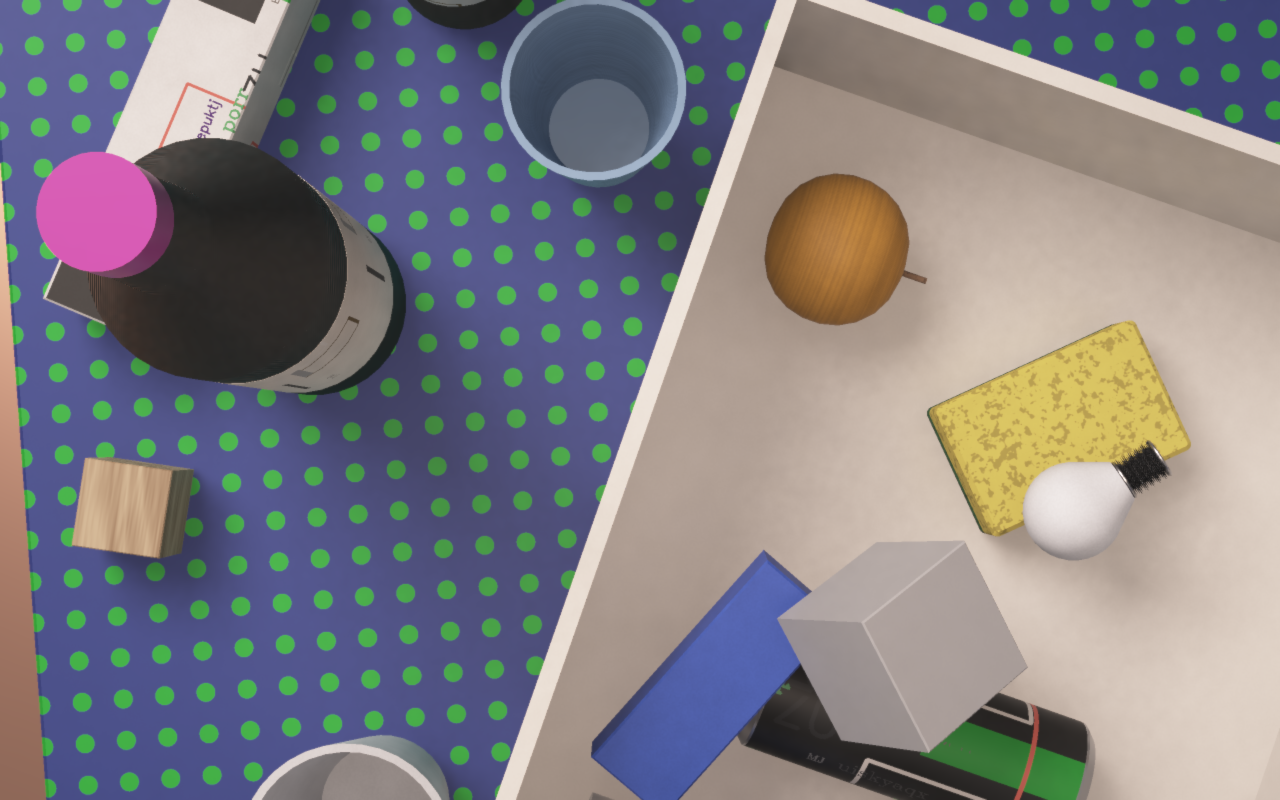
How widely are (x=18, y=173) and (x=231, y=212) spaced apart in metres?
0.27

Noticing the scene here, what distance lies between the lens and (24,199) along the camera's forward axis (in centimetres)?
75.2

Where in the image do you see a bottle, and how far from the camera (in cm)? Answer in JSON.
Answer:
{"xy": [226, 266], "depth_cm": 51.9}

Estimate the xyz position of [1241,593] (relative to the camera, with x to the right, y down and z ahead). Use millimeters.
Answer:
(248, 80, 745)

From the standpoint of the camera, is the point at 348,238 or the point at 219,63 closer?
the point at 348,238

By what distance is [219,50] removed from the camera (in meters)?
0.71

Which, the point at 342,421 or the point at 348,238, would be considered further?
the point at 342,421

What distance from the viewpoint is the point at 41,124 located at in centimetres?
75.3

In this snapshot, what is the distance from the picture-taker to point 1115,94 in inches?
24.90

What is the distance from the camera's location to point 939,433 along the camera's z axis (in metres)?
0.73

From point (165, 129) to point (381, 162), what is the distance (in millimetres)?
90

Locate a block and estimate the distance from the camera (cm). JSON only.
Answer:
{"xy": [132, 507], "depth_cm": 71.4}

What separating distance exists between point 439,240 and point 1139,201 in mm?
291

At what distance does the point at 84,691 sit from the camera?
748mm

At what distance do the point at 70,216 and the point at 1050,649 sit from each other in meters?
0.45

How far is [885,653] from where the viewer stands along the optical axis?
61.4cm

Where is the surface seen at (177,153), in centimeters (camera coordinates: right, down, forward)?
(-14.1, -7.5, 54.9)

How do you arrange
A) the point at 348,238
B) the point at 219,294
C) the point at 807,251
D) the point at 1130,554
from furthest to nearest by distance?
the point at 1130,554, the point at 807,251, the point at 348,238, the point at 219,294

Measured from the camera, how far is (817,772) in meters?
0.74
